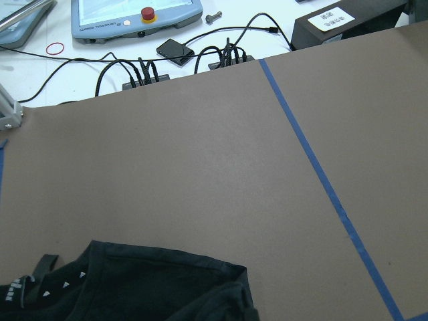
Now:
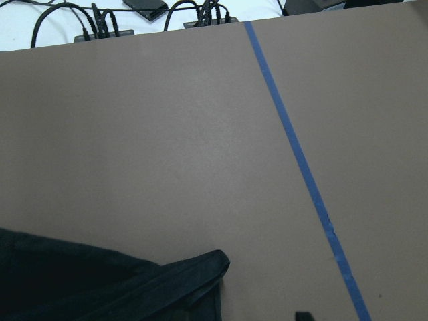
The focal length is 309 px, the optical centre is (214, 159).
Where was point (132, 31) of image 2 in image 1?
[167, 75]
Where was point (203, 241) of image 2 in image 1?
[242, 229]
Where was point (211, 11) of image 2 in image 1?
[231, 52]
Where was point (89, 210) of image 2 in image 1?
[153, 212]
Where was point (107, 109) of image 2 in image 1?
[159, 136]
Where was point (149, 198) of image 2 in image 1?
[197, 200]
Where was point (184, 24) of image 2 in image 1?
[209, 65]
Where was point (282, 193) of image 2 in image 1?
[302, 189]
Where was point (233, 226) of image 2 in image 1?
[265, 216]
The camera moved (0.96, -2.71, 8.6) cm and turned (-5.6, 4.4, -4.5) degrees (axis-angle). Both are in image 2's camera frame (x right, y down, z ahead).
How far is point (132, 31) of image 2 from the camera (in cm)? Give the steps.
In image 1: (167, 75)
Lens distortion: small
With the camera's turn undone = (167, 75) rotated by (5.6, -4.4, 4.5) degrees = (149, 36)
Shift in x = 149 − 132 = 17 px
Pixels from centre = 149 − 214 = -65 px
Depth = (focal length × move right − pixels from centre × move ahead) ÷ shift = (309 × 0.96 − (-65) × 8.6) ÷ 17 = (296.64 − (-559)) ÷ 17 = 855.64 ÷ 17 = 50.3 cm
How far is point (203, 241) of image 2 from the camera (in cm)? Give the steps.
In image 1: (242, 229)
Lens distortion: small
With the camera's turn undone = (242, 229) rotated by (5.6, -4.4, 4.5) degrees = (214, 199)
Shift in y = 199 − 241 = -42 px
Pixels from centre = 199 − 159 = 40 px
Depth = (focal length × move down − pixels from centre × move ahead) ÷ shift = (309 × (-2.71) − 40 × 8.6) ÷ (-42) = (-837.39 − 344) ÷ (-42) = -1181.39 ÷ (-42) = 28.1 cm
